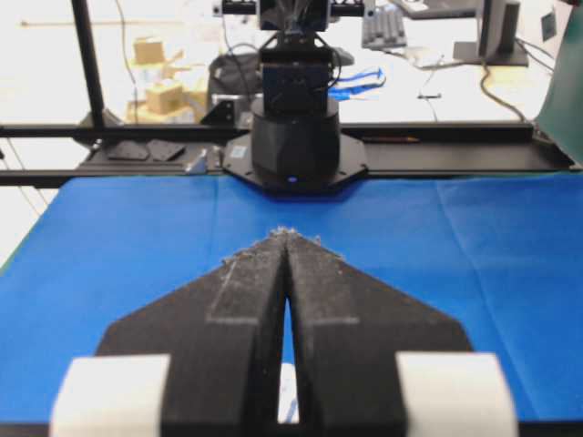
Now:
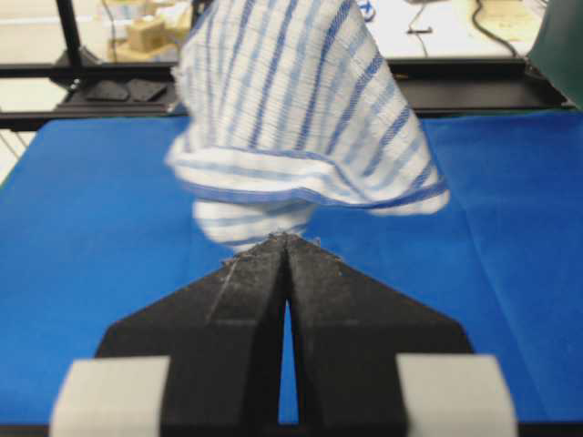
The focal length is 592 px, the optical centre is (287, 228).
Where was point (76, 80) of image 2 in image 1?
[98, 140]
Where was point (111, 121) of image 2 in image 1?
[131, 179]
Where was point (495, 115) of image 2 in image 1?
[504, 177]
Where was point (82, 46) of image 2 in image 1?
[105, 108]
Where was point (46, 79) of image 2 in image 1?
[70, 139]
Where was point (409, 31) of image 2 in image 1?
[419, 96]
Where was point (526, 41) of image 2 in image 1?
[533, 106]
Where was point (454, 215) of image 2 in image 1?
[465, 273]
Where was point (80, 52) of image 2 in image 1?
[103, 113]
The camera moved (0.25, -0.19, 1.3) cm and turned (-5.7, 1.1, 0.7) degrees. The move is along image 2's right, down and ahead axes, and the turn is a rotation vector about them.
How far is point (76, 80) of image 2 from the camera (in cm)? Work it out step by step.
Same point in image 1: (98, 140)
Lens distortion: small
Corrected for the turn = (98, 140) rotated by (5.7, -1.1, -0.7) degrees = (80, 80)
Shift in x = 80 − 76 = 4 px, too small to triangulate
Depth by eye ≈ 92.8 cm
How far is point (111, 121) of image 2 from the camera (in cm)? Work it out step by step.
Same point in image 1: (131, 179)
Lens distortion: small
Corrected for the turn = (131, 179) rotated by (5.7, -1.1, -0.7) degrees = (116, 121)
Shift in x = 116 − 111 = 5 px, too small to triangulate
Depth by eye ≈ 78.8 cm
